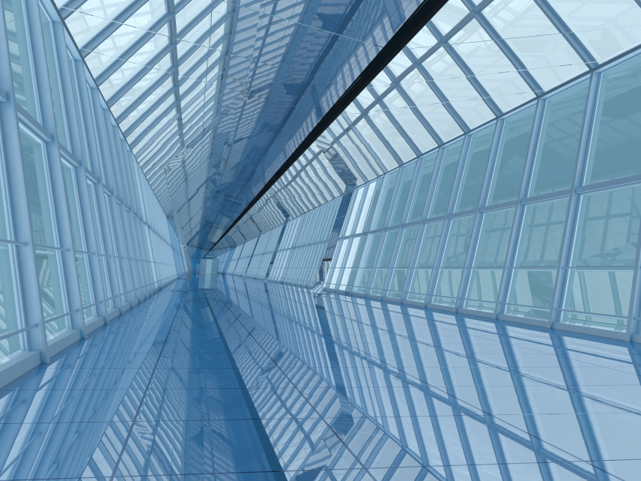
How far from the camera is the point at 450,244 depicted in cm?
3474

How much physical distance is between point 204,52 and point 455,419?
7.37m

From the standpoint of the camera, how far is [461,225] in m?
35.1

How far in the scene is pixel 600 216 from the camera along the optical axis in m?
39.2

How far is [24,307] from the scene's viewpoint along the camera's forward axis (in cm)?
577

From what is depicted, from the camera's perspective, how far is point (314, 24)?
7630mm

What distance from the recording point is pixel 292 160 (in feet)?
58.9

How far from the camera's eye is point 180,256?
79.2ft

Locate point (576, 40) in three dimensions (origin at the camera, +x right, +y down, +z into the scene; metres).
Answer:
(3.82, -2.87, 8.95)

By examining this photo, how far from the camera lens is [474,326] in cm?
1098

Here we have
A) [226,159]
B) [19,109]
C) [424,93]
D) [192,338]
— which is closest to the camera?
[19,109]

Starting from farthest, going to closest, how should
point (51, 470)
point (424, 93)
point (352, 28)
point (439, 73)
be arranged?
point (424, 93) > point (439, 73) > point (352, 28) > point (51, 470)

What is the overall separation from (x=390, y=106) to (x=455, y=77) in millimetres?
1858

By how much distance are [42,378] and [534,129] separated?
11024 mm

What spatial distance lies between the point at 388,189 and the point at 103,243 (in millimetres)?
31447

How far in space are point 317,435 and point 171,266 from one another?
21.2m

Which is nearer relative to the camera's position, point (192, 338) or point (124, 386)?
point (124, 386)

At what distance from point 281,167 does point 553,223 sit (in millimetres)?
23353

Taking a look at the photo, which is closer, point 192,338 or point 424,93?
point 192,338

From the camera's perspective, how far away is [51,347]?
20.4 ft

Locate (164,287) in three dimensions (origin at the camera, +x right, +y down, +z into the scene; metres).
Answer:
(-5.52, 1.52, 24.01)

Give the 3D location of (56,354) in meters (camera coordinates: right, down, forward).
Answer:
(-2.41, 0.97, 6.39)

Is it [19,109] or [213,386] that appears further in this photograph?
[19,109]
